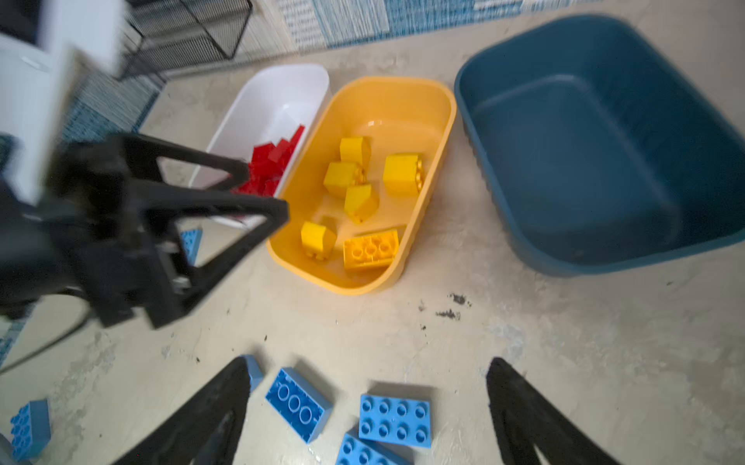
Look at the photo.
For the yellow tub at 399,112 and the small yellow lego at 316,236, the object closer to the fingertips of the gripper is the small yellow lego.
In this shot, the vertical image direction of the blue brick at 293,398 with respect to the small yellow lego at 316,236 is down.
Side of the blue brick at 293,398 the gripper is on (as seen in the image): right
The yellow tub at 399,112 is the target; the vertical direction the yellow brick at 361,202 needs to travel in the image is up.
